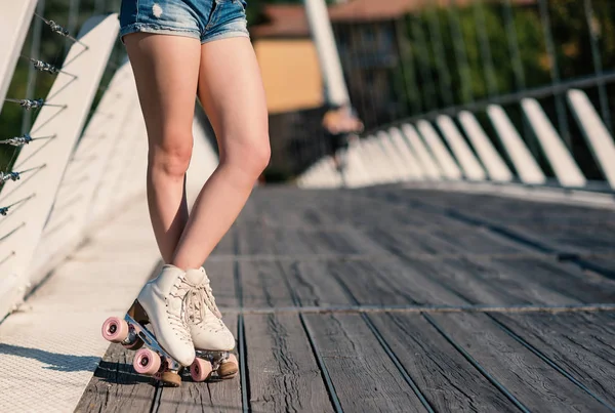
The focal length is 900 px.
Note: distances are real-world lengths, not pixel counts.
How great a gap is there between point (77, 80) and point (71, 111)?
0.10 metres

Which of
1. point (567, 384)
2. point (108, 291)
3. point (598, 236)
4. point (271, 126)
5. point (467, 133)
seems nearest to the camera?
point (567, 384)

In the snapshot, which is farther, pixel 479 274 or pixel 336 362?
pixel 479 274

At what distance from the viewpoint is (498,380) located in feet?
5.17

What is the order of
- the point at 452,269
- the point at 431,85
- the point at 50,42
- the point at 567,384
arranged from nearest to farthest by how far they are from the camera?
1. the point at 567,384
2. the point at 452,269
3. the point at 431,85
4. the point at 50,42

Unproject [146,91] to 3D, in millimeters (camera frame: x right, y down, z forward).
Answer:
(-277, -197, 1540)

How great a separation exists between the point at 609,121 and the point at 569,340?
3.56 metres

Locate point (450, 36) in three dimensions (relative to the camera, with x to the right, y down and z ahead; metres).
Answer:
(4.59, -5.47, 28.83)

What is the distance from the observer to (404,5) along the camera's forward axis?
3619 cm

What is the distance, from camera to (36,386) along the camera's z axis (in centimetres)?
151

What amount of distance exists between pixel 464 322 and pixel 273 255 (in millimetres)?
1285

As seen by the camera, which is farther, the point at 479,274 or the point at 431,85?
the point at 431,85

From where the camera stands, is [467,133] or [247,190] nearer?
[247,190]

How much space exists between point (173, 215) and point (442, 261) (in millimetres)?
1589

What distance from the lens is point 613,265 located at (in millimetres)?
2873

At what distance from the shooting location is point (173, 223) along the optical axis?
1.61 m

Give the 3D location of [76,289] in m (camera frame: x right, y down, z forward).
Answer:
(-0.63, 0.22, 2.43)

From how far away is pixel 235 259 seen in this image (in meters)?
3.13

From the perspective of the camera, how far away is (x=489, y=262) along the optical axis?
9.80 ft

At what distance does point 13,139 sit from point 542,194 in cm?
477

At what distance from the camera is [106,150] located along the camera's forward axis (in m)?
3.05

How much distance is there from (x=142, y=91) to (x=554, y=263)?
1.82 m

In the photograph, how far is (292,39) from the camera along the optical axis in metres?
37.5
